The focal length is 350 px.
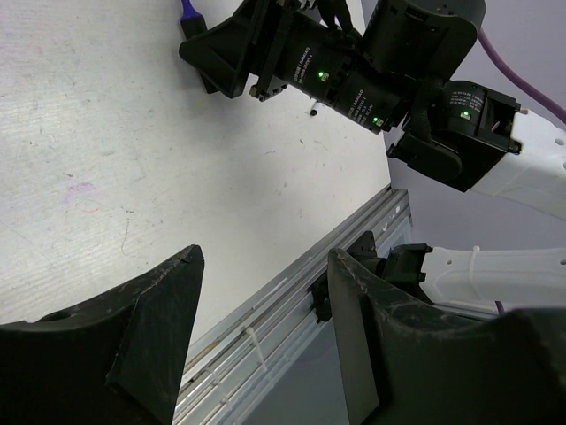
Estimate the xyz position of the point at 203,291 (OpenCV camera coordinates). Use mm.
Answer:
(-78, 82, 375)

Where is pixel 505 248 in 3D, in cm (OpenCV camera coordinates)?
(46.9, 6.6, 70.3)

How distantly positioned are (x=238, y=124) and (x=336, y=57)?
16.1 cm

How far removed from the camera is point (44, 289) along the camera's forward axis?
0.860 ft

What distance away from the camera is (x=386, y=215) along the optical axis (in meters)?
0.718

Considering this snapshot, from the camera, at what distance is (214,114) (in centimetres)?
38.2

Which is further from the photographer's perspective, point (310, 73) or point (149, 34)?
point (149, 34)

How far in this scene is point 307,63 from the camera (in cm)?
28.6

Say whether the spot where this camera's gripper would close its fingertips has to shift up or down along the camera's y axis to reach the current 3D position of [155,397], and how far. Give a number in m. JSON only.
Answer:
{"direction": "down", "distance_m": 0.033}

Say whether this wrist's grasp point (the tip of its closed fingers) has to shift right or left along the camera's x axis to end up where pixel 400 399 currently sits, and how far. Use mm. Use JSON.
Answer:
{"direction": "right", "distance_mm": 29}

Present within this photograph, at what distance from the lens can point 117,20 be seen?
30.0 cm

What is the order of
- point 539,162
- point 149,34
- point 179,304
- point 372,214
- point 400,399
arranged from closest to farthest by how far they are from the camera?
point 400,399, point 179,304, point 539,162, point 149,34, point 372,214

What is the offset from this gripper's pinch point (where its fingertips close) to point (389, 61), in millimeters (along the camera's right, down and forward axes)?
(86, -127, 97)

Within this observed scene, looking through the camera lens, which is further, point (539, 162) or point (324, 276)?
point (324, 276)

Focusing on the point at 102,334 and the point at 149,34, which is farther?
the point at 149,34

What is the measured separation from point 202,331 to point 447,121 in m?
0.308

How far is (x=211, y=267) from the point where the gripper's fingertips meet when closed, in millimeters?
246

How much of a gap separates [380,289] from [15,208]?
0.875 ft

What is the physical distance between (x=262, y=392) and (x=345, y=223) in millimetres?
295

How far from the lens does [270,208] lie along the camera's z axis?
453 millimetres

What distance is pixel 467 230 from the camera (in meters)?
0.736

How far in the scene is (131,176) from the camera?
31.2 cm

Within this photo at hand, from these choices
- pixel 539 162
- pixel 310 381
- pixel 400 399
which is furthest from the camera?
pixel 310 381

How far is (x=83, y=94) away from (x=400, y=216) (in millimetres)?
658

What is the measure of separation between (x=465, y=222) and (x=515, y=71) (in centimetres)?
30.1

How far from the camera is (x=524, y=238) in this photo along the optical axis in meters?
0.674

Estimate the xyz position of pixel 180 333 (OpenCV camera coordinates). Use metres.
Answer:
(-0.033, 0.041, 0.120)
